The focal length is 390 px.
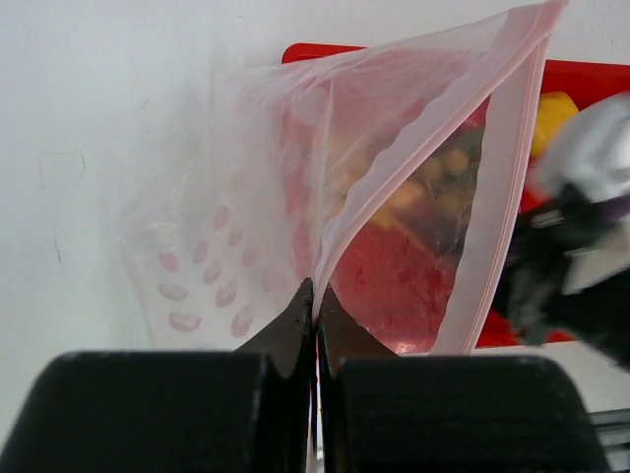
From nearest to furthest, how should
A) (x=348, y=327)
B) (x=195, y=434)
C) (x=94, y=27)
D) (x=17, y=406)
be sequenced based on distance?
(x=195, y=434), (x=348, y=327), (x=17, y=406), (x=94, y=27)

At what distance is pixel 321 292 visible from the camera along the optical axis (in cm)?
12.5

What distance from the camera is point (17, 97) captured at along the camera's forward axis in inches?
15.27

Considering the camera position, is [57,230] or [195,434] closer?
[195,434]

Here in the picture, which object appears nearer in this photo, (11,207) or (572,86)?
(11,207)

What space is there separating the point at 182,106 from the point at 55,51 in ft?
0.46

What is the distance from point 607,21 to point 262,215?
58.2cm

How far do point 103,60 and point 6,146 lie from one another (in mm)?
131

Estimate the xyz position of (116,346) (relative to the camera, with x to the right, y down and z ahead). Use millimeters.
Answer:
(-198, 108, 376)

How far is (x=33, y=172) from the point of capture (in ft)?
1.25

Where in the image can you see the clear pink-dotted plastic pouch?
(246, 197)

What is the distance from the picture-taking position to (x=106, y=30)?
0.41 m

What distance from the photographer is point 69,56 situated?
1.313 ft

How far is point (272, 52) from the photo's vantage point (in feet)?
1.43

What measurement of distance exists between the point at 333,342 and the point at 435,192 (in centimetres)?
18.1

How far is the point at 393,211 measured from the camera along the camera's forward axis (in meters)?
0.24

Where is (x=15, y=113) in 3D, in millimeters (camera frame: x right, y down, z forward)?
(-306, -125, 385)

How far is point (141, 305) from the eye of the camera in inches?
14.90
